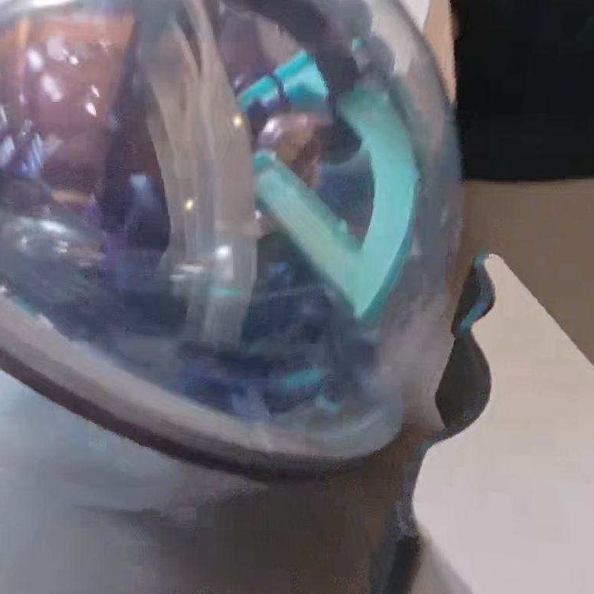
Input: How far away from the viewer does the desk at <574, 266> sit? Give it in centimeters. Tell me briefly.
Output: Looking through the camera, the desk at <574, 266> is about 32.8 cm away.
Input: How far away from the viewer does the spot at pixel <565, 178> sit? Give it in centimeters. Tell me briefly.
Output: Looking through the camera, the spot at pixel <565, 178> is about 38.6 cm away.
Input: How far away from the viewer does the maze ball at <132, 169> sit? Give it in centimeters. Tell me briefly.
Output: Looking through the camera, the maze ball at <132, 169> is about 9.9 cm away.
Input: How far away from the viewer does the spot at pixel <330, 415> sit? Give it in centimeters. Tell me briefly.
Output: Looking through the camera, the spot at pixel <330, 415> is about 11.2 cm away.
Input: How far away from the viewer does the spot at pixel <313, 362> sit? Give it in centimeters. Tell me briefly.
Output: Looking through the camera, the spot at pixel <313, 362> is about 11.0 cm away.
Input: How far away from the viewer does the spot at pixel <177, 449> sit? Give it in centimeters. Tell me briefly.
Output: Looking through the camera, the spot at pixel <177, 449> is about 9.1 cm away.
